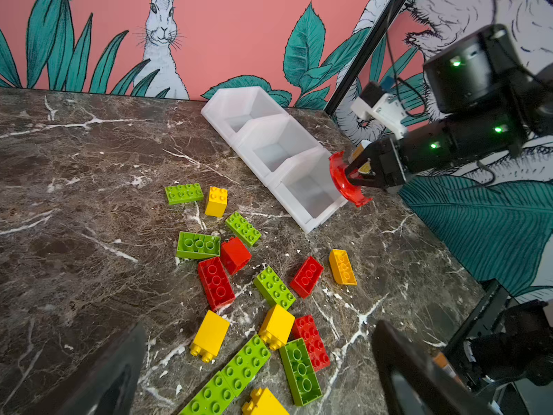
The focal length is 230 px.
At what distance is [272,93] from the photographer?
2.528 ft

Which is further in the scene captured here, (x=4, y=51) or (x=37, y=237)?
(x=4, y=51)

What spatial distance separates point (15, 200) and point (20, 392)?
0.222 metres

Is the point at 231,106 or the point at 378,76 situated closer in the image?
the point at 231,106

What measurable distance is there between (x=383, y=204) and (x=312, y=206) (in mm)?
257

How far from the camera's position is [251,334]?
33.2 centimetres

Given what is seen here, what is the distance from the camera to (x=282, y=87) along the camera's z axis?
2.535 feet

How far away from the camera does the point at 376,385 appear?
372mm

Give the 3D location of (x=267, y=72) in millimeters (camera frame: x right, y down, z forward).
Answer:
(-31, -385, 700)

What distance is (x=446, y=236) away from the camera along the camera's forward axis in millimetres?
760

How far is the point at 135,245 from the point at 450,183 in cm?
82.1

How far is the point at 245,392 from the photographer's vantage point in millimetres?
291

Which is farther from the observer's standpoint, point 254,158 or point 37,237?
point 254,158

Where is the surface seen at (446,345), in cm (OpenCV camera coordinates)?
(31.7, 24.2, 48.0)

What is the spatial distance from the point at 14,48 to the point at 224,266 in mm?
524

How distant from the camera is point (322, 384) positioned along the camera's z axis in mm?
338

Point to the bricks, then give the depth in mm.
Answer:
(214, 284), 327 mm

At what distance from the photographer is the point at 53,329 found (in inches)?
9.41
